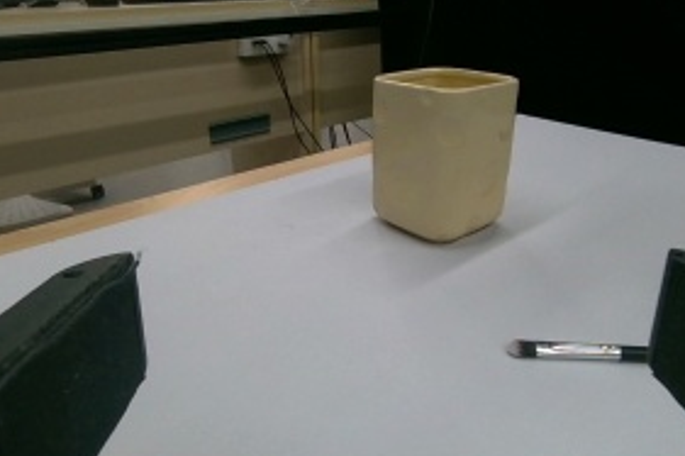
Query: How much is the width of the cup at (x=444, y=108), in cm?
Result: 9.7 centimetres
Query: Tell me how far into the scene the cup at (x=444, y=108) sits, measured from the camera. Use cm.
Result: 33.1 centimetres
